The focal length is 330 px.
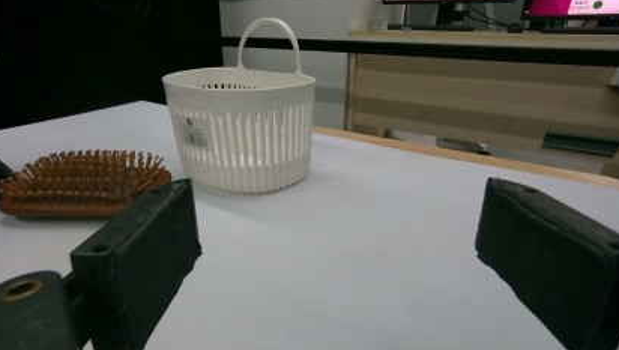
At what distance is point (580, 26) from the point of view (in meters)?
1.314

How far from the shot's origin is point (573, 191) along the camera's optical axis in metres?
0.323

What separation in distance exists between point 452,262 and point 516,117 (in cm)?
126.8

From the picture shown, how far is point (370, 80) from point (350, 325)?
4.599 ft

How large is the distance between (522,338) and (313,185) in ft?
0.685

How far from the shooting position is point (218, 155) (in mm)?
296

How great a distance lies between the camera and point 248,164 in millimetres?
297

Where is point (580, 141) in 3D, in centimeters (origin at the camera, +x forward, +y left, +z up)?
(117.4, -98.2, 12.0)

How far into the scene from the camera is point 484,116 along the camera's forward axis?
4.272 feet

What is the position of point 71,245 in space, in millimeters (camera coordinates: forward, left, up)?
(239, 176, -52)

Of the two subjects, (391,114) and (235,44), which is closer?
(235,44)

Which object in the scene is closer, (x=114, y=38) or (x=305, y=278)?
(x=305, y=278)

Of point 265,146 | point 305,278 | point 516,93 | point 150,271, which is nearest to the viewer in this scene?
point 150,271

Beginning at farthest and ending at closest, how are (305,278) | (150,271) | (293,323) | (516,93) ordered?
(516,93), (305,278), (293,323), (150,271)

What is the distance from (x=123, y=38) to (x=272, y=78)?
1.356 m

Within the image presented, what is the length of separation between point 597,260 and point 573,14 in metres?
1.702

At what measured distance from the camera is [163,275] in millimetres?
77

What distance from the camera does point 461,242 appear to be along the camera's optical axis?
0.813 feet

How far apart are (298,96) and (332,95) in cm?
130.5

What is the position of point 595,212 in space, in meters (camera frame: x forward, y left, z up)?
(0.287, -0.253, -0.033)

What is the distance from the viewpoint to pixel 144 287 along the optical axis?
2.73 inches

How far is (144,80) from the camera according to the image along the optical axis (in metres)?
1.496

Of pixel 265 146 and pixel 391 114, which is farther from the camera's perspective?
pixel 391 114
